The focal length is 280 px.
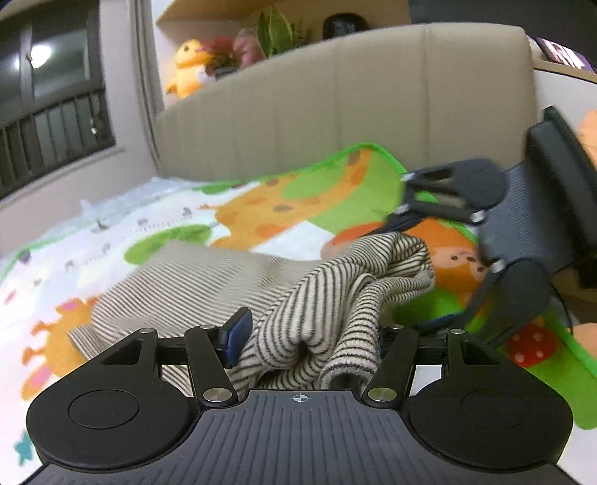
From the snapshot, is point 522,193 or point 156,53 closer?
point 522,193

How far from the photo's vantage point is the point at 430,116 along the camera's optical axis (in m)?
0.398

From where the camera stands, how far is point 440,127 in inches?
15.53

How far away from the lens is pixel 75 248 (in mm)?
503

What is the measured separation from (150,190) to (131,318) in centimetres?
91.0

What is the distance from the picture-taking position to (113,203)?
862mm

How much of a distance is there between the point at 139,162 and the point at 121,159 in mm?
154

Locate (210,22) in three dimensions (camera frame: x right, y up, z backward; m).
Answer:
(-0.509, 1.252, -1.112)

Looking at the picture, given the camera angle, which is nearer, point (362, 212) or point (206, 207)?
point (362, 212)

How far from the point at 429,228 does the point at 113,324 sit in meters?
0.389

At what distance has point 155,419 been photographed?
0.045 m

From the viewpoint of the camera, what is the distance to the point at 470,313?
159 millimetres

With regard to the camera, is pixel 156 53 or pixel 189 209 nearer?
pixel 189 209

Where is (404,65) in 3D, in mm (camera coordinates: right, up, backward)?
(176, 316, -383)

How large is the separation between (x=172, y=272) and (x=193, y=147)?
86.2 centimetres

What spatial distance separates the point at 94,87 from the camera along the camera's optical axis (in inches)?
54.11

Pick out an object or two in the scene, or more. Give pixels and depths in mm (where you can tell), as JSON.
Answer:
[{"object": "yellow plush toy", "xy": [187, 63], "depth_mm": 1008}, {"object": "dark barred window", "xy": [48, 112]}, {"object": "beige padded headboard", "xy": [335, 97], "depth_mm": 502}, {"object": "cartoon play mat", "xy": [261, 209], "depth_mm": 510}, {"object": "plant", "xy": [276, 34], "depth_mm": 821}]

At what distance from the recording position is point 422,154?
0.435 metres
